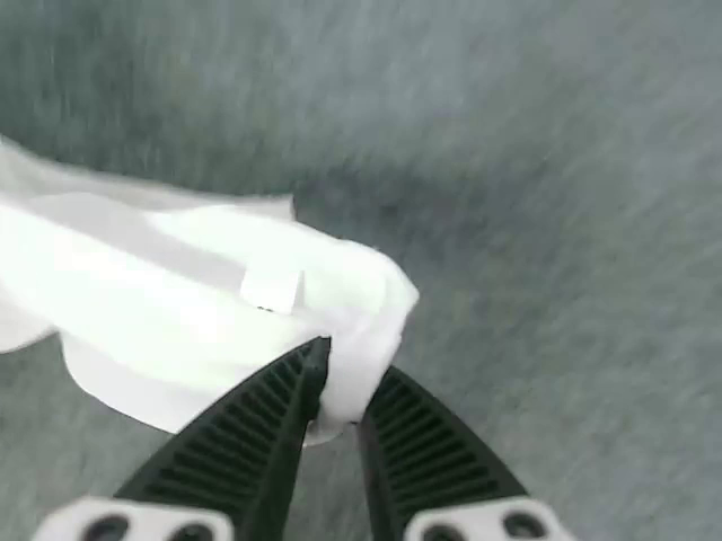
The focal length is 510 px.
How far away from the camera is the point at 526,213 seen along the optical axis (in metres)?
0.33

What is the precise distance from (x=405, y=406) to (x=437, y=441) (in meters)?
0.01

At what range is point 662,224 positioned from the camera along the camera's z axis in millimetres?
346

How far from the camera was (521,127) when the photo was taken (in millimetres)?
325

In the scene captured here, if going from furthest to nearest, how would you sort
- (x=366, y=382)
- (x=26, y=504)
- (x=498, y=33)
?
(x=498, y=33) → (x=26, y=504) → (x=366, y=382)

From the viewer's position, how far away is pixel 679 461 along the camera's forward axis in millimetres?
348

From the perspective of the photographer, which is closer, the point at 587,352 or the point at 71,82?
the point at 71,82

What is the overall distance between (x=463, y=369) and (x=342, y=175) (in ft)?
0.46

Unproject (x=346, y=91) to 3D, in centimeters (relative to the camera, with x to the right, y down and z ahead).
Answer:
(-1.5, -10.7, 30.4)

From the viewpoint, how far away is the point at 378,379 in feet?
0.38

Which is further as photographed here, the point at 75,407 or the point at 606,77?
the point at 606,77

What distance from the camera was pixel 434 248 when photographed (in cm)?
31.6

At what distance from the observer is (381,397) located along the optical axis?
0.11 m

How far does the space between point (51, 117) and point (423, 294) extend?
0.23 metres

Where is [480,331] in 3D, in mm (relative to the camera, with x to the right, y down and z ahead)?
(68, 38, 321)

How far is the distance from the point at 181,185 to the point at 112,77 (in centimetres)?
6.8

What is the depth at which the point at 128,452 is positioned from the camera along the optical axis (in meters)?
0.28

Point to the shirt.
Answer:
(193,293)
